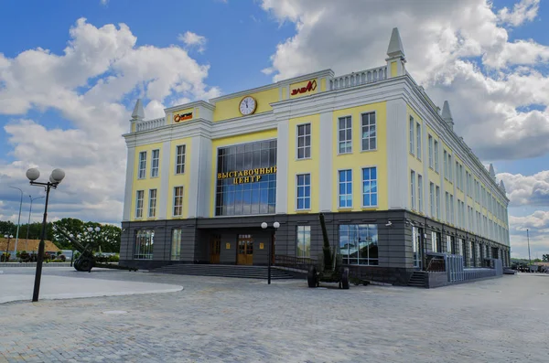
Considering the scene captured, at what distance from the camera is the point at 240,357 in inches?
259

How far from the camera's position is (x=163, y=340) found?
25.1 ft

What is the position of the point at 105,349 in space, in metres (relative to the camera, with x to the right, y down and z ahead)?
(-2.64, 2.64, 6.81)

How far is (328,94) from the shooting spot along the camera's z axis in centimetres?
2969

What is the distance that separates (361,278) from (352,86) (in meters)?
12.4

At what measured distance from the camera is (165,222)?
3675cm

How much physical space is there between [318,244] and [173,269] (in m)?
11.6

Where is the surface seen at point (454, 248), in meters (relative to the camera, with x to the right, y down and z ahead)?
(15.59, 5.79, 37.69)

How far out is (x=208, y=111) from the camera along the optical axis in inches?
1467

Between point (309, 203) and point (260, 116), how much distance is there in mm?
8650

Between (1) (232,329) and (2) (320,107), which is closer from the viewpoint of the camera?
(1) (232,329)

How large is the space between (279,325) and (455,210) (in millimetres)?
33099

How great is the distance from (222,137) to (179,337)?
29457 millimetres

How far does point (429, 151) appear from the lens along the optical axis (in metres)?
32.4

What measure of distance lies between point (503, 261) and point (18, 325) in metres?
69.9

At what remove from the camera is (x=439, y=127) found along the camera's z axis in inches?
1369

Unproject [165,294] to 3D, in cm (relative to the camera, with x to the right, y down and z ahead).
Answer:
(-390, 405, 1552)

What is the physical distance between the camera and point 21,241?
78750 millimetres

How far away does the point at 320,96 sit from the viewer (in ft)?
98.6

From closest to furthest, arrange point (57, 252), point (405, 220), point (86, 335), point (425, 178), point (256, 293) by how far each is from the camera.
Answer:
point (86, 335)
point (256, 293)
point (405, 220)
point (425, 178)
point (57, 252)

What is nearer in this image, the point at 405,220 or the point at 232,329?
the point at 232,329

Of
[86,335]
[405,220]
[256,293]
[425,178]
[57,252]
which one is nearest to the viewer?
[86,335]

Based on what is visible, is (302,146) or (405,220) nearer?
(405,220)
